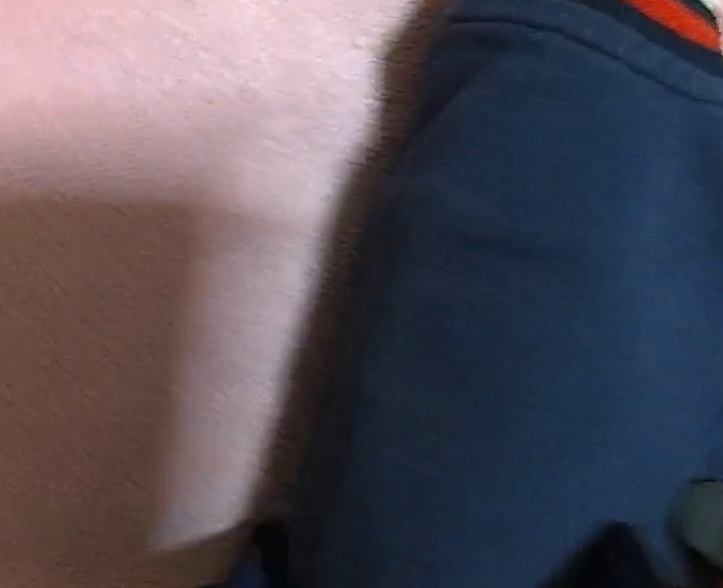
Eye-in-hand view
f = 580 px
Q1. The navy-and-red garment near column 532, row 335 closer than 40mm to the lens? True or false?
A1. False.

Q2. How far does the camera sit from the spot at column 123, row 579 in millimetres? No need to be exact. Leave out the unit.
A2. 87

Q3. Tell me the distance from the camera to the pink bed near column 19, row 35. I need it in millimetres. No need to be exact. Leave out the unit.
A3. 72

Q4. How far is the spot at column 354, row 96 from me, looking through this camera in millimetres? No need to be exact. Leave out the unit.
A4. 95

